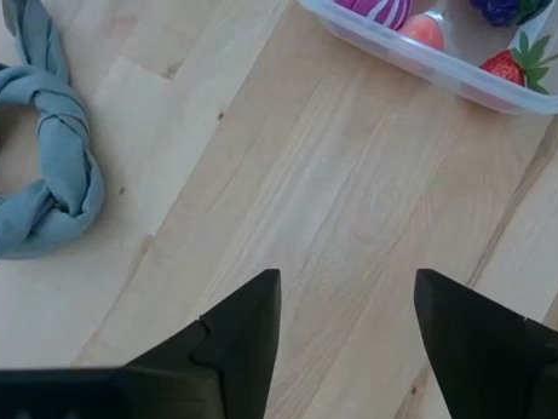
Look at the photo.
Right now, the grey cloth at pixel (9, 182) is 28.3 centimetres from the gripper tips.
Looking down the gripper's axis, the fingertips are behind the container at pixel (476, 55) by 17.0 centimetres.
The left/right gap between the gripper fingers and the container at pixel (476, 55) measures 9.0 centimetres to the right.
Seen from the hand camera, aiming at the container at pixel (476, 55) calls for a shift up.
